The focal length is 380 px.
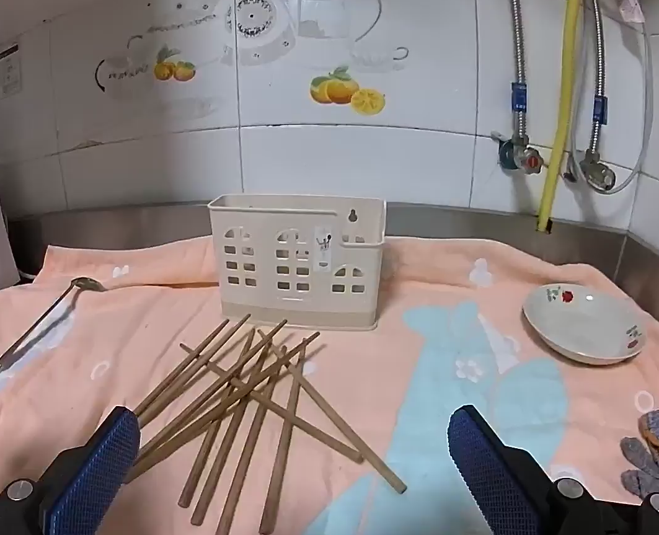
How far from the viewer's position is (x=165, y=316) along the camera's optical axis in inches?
17.81

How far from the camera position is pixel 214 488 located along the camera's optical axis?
0.24m

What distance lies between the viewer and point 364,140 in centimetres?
50.3

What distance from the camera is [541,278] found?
506 millimetres

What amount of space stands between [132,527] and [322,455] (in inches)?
6.19

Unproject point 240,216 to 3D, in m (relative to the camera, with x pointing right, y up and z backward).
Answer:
(-0.095, 0.055, -0.399)

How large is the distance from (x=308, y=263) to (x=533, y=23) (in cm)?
47.8

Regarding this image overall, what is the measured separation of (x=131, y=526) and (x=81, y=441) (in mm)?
105

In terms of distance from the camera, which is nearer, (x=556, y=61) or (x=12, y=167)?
(x=556, y=61)

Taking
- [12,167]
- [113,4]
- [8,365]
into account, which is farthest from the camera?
[12,167]

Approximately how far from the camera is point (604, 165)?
0.42 meters

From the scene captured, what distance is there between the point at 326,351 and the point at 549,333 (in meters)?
0.28

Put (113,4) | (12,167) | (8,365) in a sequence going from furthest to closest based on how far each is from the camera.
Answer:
(12,167) → (113,4) → (8,365)

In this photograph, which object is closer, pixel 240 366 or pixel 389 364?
pixel 240 366

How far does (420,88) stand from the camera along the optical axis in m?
0.47

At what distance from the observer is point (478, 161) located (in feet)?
1.66

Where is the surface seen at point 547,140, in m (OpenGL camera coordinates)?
(0.327, 0.194, -0.480)

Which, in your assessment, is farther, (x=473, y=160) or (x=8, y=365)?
(x=473, y=160)

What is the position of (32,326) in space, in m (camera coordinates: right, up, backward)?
(-0.384, -0.069, -0.382)

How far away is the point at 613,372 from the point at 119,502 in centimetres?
51.2

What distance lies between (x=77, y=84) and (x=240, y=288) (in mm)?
439

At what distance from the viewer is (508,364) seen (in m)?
0.39

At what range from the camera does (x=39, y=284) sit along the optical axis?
0.47 metres
